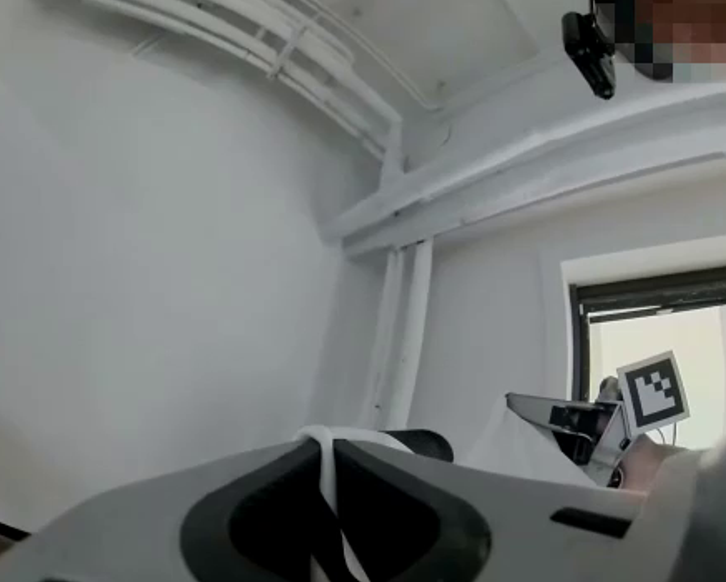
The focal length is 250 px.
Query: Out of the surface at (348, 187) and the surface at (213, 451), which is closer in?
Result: The surface at (213, 451)
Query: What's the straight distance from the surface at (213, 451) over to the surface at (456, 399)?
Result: 119.8 cm
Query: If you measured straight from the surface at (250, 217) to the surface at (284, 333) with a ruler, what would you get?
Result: 67.2 cm
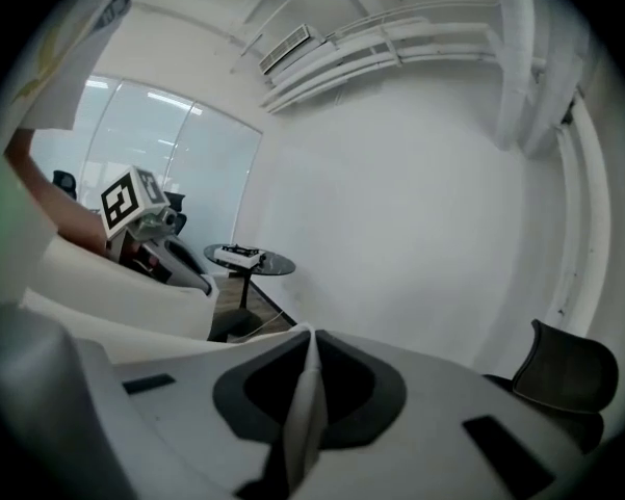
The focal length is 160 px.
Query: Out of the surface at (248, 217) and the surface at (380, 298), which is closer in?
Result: The surface at (380, 298)
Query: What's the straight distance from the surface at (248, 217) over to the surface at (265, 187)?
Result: 55.8 cm
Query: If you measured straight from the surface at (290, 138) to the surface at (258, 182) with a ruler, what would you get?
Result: 82.7 cm
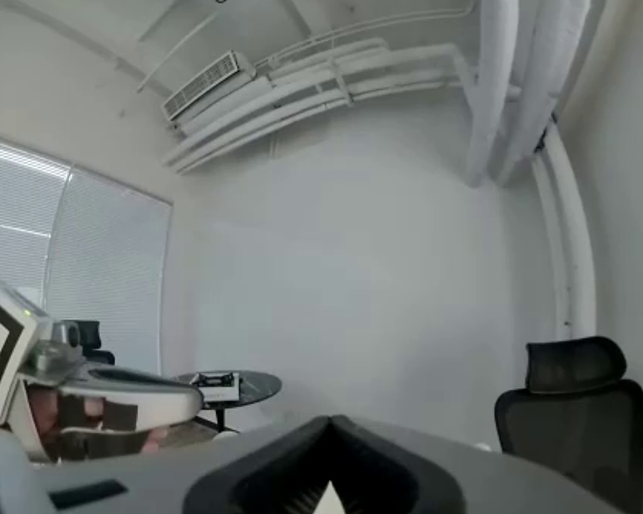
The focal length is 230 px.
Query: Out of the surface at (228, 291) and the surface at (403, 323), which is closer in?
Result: The surface at (403, 323)
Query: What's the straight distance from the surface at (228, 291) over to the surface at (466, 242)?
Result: 198.4 cm
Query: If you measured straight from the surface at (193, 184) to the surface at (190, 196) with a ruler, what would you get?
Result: 17.2 cm
